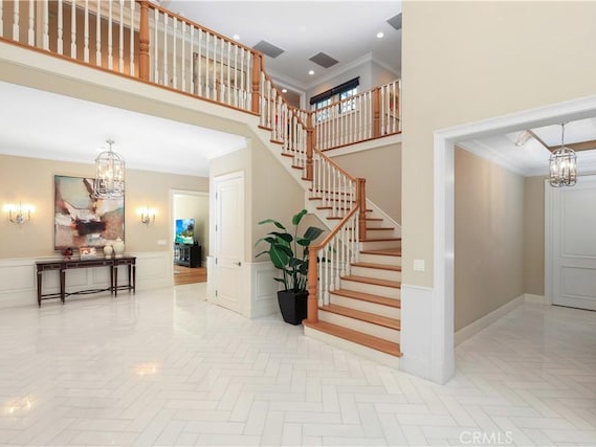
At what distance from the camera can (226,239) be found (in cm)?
552

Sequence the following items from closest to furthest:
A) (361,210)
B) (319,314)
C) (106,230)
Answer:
(319,314) < (361,210) < (106,230)

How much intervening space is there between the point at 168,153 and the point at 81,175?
2.02m

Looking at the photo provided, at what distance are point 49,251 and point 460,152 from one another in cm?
719

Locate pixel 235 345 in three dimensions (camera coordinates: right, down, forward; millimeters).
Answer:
(-777, 1504, 3748)

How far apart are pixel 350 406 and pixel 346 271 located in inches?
87.2

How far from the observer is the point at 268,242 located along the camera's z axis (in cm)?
491

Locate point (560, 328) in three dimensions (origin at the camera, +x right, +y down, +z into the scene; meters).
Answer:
(3.77, 1.51, 4.53)

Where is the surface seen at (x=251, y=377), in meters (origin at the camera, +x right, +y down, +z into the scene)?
(-0.45, 1.49, 2.96)

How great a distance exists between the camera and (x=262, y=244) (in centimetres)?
508

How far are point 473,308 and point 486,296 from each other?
482 millimetres

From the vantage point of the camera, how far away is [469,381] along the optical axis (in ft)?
9.67

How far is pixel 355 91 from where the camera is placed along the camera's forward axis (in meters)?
8.76

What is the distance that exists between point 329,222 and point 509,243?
3041mm

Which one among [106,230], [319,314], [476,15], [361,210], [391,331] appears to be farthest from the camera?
[106,230]

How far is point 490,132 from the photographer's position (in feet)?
8.77

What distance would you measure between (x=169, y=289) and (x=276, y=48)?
6490mm

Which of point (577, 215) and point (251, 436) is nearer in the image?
point (251, 436)

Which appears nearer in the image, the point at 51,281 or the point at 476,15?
the point at 476,15

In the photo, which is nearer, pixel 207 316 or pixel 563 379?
pixel 563 379

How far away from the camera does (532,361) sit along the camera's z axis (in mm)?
3392

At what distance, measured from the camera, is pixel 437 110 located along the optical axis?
293cm

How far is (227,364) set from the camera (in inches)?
127
